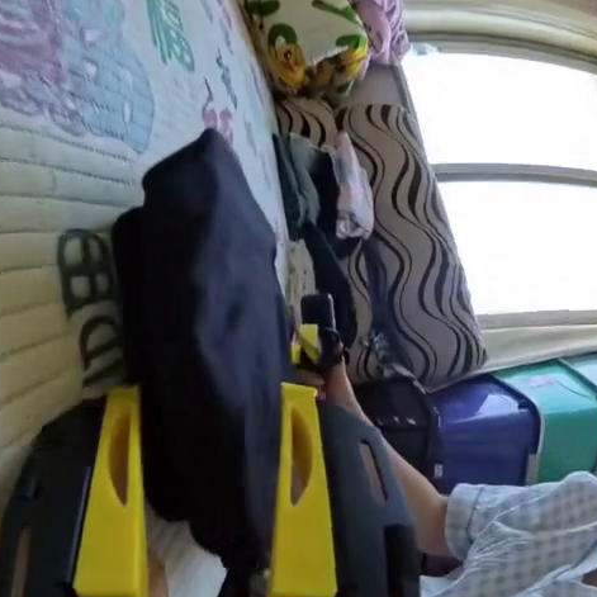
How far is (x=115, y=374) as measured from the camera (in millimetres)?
128

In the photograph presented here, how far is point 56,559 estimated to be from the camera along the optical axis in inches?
1.82

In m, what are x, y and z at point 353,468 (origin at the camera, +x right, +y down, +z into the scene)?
(0.016, 0.042, 0.085)

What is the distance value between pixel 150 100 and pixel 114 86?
41 millimetres

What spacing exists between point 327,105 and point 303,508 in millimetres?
1274

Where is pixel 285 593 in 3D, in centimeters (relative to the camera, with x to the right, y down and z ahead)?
(0.1, 5.5, 5.2)

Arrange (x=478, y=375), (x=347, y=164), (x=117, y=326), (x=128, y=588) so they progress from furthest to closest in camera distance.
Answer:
(x=478, y=375) > (x=347, y=164) > (x=117, y=326) > (x=128, y=588)

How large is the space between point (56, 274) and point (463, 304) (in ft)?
3.986

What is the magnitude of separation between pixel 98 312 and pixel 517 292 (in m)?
1.744

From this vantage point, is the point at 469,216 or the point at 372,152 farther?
the point at 469,216

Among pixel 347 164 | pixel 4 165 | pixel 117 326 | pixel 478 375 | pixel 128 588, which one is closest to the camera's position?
pixel 128 588

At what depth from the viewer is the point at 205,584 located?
0.563ft

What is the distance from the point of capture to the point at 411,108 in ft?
4.366

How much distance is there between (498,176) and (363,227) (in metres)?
0.970

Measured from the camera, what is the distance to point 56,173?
10.9 cm

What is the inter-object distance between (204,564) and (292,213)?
719mm

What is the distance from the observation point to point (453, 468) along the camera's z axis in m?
0.870

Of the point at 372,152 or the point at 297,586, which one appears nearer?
the point at 297,586

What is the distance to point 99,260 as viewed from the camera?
0.129 m

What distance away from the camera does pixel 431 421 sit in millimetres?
843

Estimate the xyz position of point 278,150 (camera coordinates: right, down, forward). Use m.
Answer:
(-0.036, -0.361, 0.848)

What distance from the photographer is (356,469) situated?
0.084m

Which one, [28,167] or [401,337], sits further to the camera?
[401,337]
